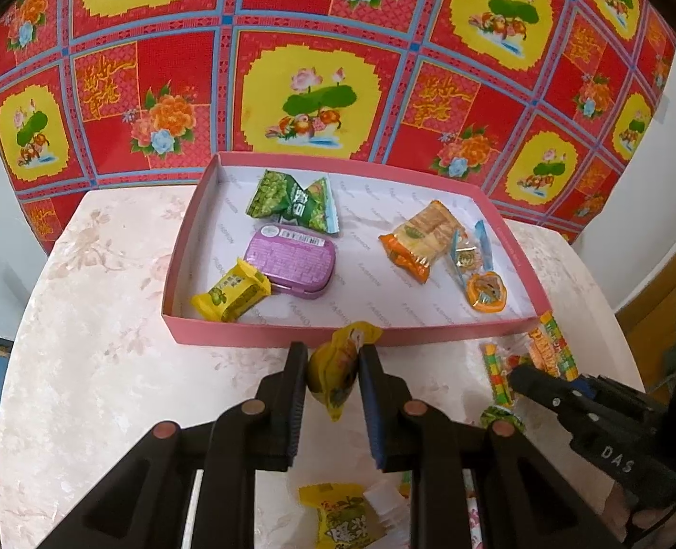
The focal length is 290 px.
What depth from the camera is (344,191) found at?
11.01 inches

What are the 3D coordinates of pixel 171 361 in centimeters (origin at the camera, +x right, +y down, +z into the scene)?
(-9.6, 5.1, 14.3)

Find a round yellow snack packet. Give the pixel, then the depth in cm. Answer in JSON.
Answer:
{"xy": [336, 374], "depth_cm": 10.3}

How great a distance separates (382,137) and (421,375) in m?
0.21

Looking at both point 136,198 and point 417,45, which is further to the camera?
point 136,198

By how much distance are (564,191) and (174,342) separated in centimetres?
48.6

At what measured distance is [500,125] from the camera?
0.794 ft

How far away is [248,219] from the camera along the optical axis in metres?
0.23

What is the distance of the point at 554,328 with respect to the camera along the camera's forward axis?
0.492ft

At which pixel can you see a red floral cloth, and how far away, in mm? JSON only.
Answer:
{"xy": [293, 93], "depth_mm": 204}

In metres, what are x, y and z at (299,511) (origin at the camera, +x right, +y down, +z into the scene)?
(-0.018, 0.118, 0.109)

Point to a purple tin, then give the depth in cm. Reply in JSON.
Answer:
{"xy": [291, 261], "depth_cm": 18.7}

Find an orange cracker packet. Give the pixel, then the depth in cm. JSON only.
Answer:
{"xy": [417, 236], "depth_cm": 22.3}

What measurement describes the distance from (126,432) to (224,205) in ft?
0.62

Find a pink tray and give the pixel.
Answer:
[293,334]

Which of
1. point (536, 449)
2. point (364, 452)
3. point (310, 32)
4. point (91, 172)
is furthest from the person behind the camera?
point (91, 172)

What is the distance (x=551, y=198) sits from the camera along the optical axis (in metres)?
0.33

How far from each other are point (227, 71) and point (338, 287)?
7.51 inches

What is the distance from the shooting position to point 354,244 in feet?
0.77

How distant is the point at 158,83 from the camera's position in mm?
164

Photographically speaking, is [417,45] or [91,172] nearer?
[417,45]

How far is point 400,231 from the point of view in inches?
8.85

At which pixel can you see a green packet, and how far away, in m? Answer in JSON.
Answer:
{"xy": [289, 202], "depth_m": 0.213}
